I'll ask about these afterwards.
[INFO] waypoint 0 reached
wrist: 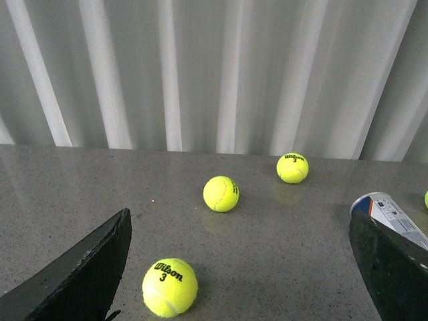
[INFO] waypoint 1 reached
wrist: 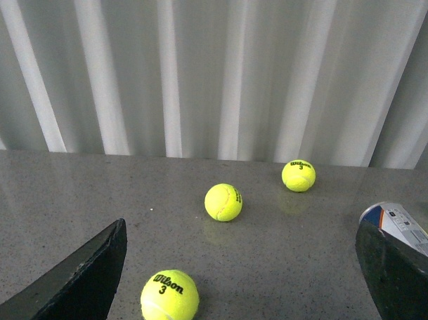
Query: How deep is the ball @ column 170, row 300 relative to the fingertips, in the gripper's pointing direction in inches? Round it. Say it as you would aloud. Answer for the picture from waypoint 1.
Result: Five inches
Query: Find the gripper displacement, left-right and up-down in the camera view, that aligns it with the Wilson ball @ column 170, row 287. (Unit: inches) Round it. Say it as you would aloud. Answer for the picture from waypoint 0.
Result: Left by two inches / down by eight inches
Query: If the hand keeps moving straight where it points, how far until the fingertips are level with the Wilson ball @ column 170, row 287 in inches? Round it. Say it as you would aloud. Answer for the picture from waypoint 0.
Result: Five inches
